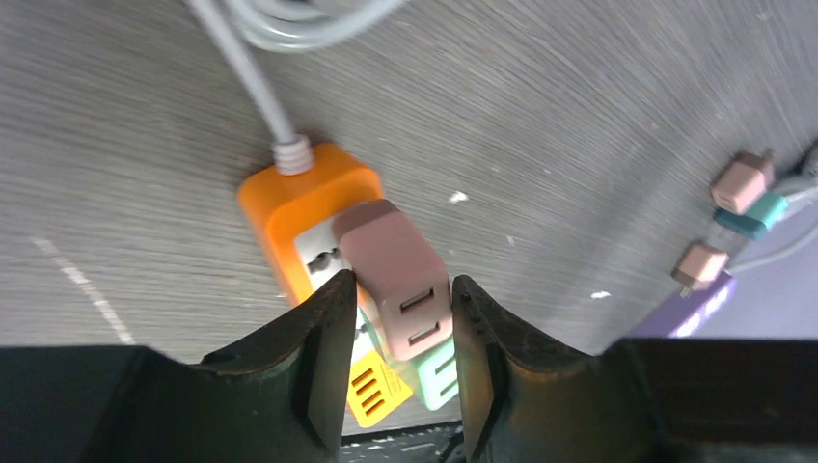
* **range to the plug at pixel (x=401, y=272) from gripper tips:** 0.016 metres
